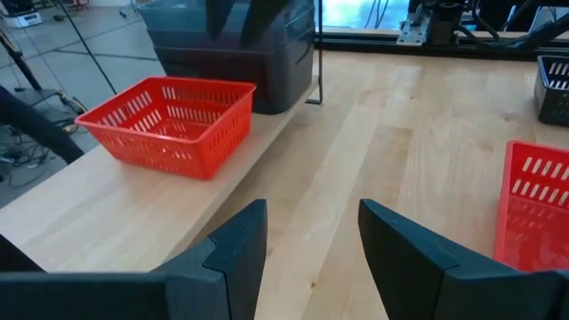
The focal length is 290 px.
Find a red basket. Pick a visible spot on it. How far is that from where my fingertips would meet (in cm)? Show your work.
Where the fingertips would meet: pixel (313, 213), depth ≈ 11.0 cm
Red basket: pixel (171, 127), depth ≈ 37.6 cm
Ahead = object depth - fingertip depth = 37.6 - 11.0 = 26.6 cm
Right of the fingertips ≈ -16.1 cm
Down from the fingertips ≈ -6.6 cm
Straight-line distance = √(ahead² + right² + down²) = √(26.6² + (-16.1)² + (-6.6)²) = 31.8 cm
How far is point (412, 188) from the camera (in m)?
0.314
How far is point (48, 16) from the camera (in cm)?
465.6
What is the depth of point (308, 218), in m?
0.297
